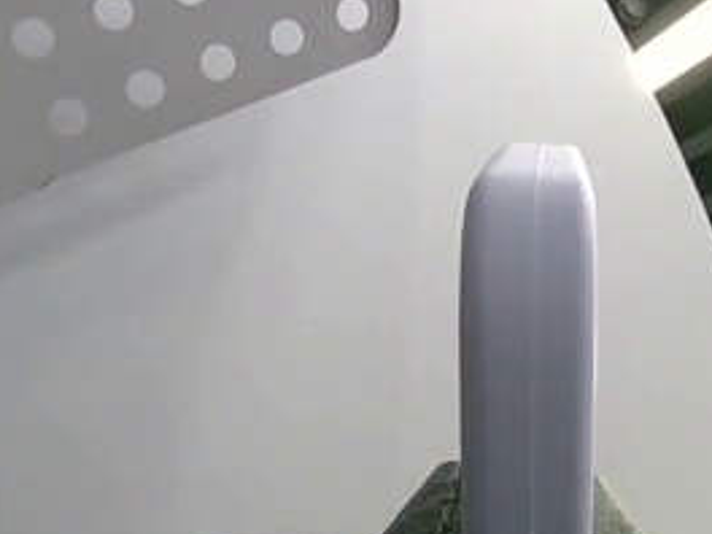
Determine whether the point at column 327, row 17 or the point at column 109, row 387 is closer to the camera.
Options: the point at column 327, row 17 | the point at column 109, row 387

the point at column 327, row 17

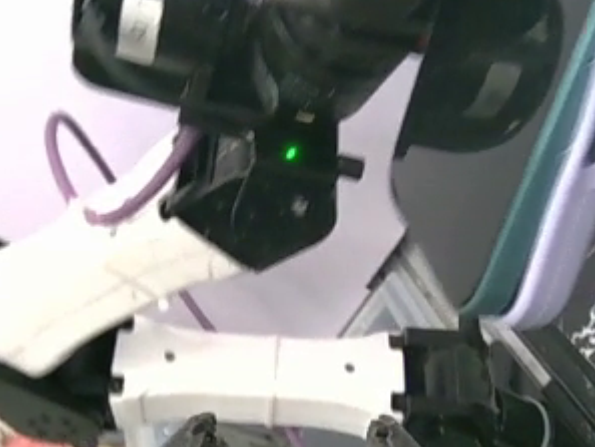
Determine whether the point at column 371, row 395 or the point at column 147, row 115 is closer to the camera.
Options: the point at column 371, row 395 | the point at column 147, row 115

the point at column 371, row 395

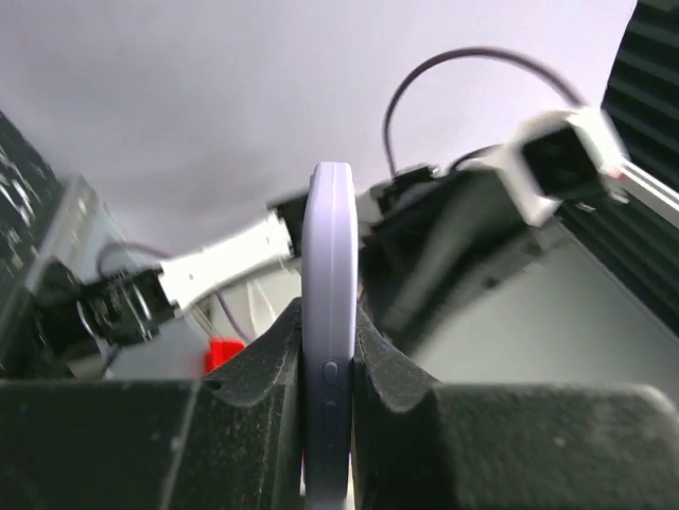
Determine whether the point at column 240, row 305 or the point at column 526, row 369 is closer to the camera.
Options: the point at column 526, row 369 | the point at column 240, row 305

the point at column 240, row 305

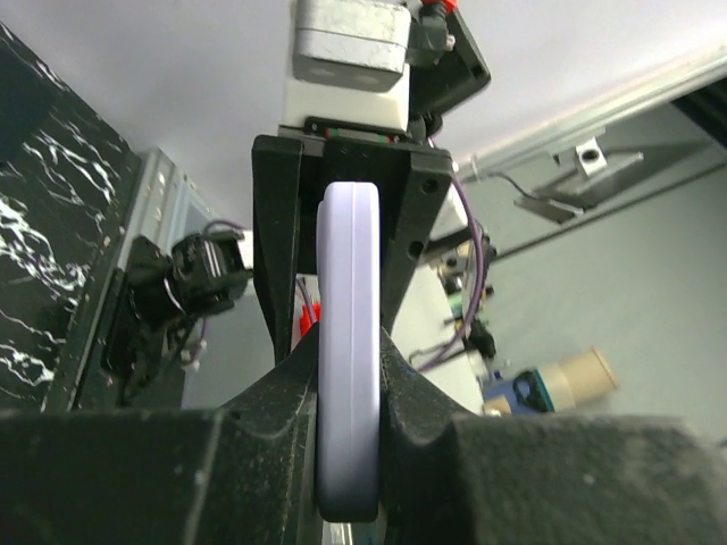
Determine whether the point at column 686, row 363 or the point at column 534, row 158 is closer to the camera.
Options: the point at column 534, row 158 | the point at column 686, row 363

the point at column 534, row 158

